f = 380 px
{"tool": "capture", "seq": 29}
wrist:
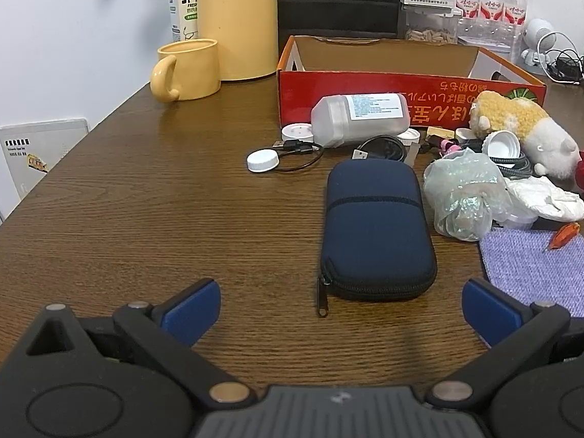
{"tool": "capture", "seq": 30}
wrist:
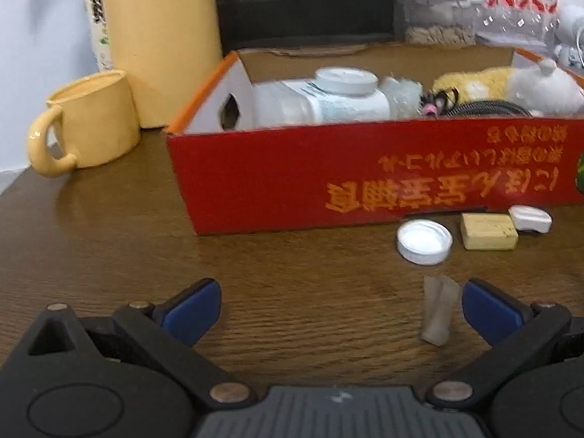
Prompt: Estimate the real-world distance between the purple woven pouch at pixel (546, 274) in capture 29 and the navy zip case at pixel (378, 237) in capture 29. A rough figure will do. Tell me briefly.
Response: About 13 cm, straight-line.

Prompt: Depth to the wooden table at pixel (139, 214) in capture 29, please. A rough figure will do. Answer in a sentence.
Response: I'd say 29 cm.

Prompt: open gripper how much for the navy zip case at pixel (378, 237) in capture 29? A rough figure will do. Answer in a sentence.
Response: I'd say 7 cm.

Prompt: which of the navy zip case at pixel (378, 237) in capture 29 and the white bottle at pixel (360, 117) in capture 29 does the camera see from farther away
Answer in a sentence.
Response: The white bottle sits farther back.

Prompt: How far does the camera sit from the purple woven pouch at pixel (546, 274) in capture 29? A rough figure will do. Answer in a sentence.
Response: It's roughly 24 cm from the lens.

